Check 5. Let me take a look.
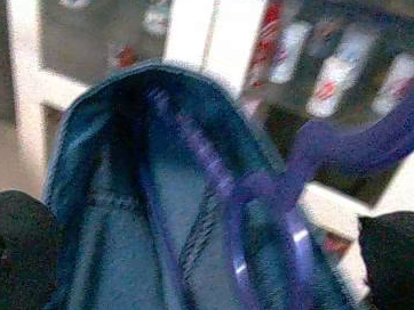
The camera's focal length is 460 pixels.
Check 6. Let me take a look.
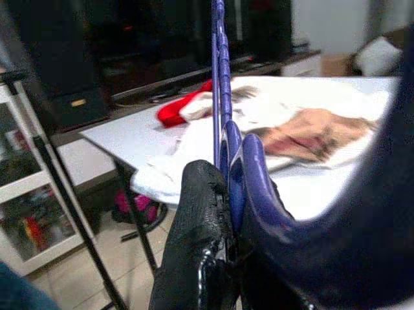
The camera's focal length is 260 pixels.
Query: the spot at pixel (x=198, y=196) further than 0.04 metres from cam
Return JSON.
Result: {"value": true}
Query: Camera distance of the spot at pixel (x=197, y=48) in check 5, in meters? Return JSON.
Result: {"value_m": 0.688}
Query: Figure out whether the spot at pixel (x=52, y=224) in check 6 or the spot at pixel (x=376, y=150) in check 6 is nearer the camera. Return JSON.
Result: {"value": "spot at pixel (x=376, y=150) in check 6"}
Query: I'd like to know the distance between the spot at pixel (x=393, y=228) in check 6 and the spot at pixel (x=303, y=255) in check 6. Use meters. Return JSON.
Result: {"value_m": 0.023}
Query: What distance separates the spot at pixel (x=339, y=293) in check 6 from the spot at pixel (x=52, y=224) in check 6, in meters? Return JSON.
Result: {"value_m": 1.390}
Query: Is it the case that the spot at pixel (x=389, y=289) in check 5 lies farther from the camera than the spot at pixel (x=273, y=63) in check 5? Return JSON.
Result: {"value": false}
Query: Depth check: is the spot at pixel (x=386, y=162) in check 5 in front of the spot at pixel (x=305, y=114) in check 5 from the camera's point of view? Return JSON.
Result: {"value": true}
